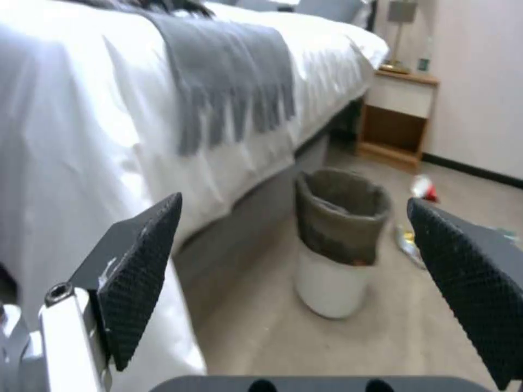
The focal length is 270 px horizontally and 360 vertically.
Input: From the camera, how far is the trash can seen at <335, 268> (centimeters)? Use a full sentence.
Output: Along the camera's viewing axis, the trash can seen at <335, 268> is 66.2 cm out.
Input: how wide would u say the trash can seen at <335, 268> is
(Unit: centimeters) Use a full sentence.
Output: The width across the trash can seen at <335, 268> works out to 18.6 cm.
